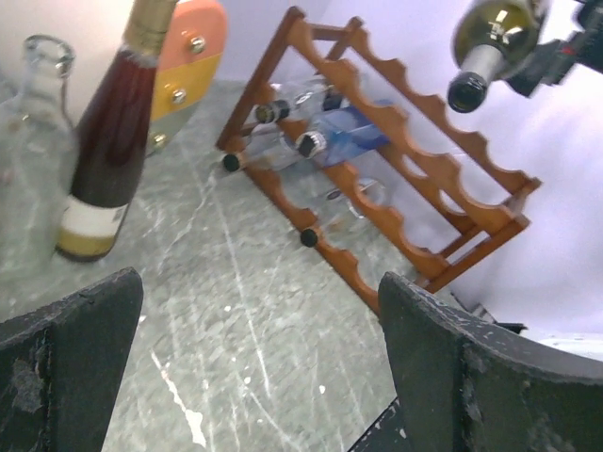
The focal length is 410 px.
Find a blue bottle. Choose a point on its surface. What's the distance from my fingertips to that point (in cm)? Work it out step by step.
Where the fingertips would meet: pixel (258, 276), depth ≈ 14.9 cm
Blue bottle: pixel (341, 136), depth ≈ 55.7 cm
Forward = object depth − fingertip depth = 55.7 − 14.9 = 40.8 cm
Right of the fingertips ≈ 9.7 cm
Down from the fingertips ≈ -14.4 cm
Straight-line distance = √(forward² + right² + down²) = √(40.8² + 9.7² + (-14.4)²) = 44.3 cm
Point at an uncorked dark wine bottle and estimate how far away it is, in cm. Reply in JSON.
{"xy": [113, 124], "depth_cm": 34.5}
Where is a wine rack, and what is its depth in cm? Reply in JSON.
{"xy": [499, 220], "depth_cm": 51.2}
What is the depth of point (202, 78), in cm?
57.9
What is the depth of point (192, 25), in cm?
46.5
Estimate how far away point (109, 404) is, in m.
0.121
